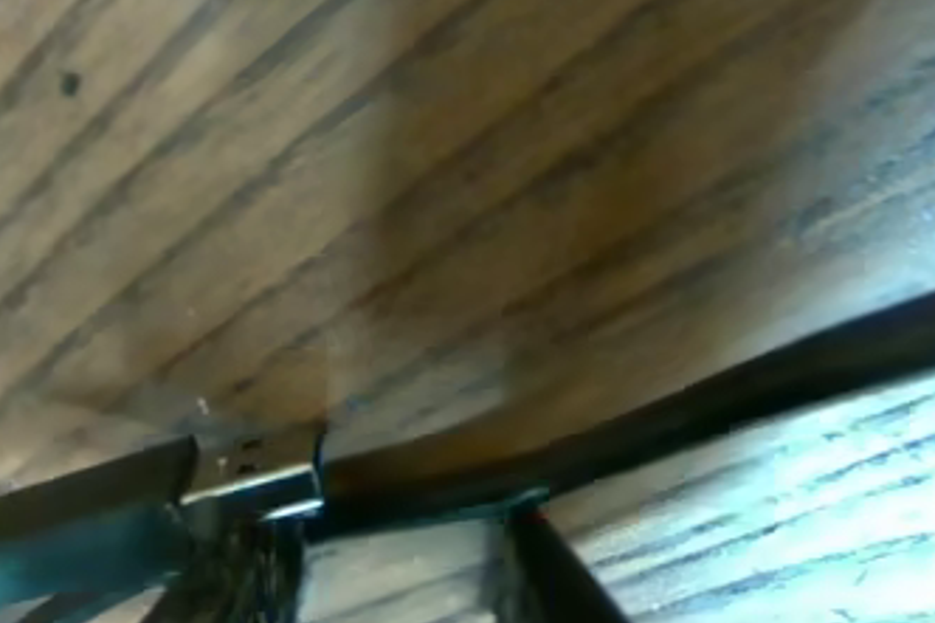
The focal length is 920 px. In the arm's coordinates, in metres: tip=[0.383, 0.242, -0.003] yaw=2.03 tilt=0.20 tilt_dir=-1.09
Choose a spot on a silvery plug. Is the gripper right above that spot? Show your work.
Silvery plug: at (252, 472)
Where the gripper would land: (410, 531)
Gap right in the picture ~ -0.017 m
Gap up in the picture ~ 0.007 m
Picture right, in the arm's axes = (cos(yaw), sin(yaw)) = (cos(2.03), sin(2.03)) = (-0.443, 0.896)
Picture up, in the arm's axes = (-sin(yaw), cos(yaw)) = (-0.896, -0.443)
Move = gap right * picture right + gap up * picture up = -0.017 * (-0.443, 0.896) + 0.007 * (-0.896, -0.443) = (0.001, -0.018) m
Target = tip + move = (0.383, 0.242) + (0.001, -0.018) = (0.384, 0.224) m
Length of the move = sqrt(0.001**2 + (-0.018)**2) = 0.018 m
Lined up (within 0.02 m)? 0.018 < 0.02, so yes
